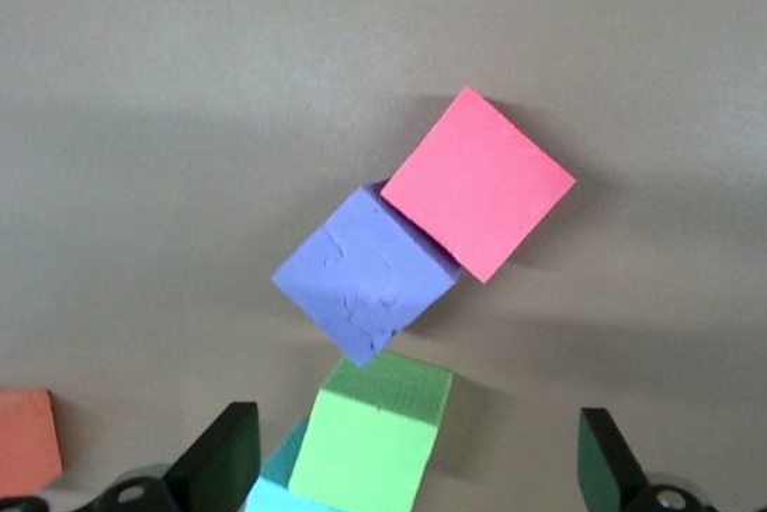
Q: Turning the picture a quarter turn clockwise, is the pink block @ (475, 184) then above or below the pinkish-red block @ (30, 449)?
A: below
Q: Which side of the pinkish-red block @ (30, 449) is the midpoint between the purple block @ (367, 273) and the pinkish-red block @ (30, 449), left or right?
A: right
